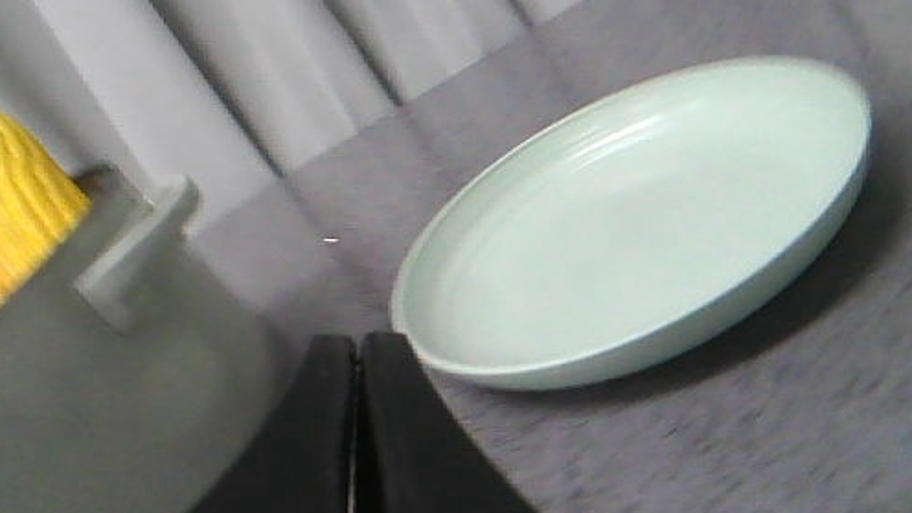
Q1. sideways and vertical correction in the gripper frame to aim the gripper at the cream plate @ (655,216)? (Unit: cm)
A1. 12.5 cm to the right; 8.0 cm down

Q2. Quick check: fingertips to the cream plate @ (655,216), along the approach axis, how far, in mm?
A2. approximately 242 mm

